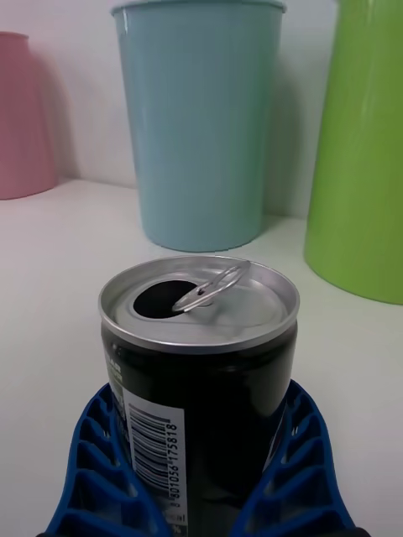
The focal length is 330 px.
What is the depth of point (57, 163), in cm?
62.7
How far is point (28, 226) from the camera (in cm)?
44.7
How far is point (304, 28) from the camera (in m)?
0.345
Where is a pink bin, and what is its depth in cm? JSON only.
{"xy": [25, 153], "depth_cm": 52.0}
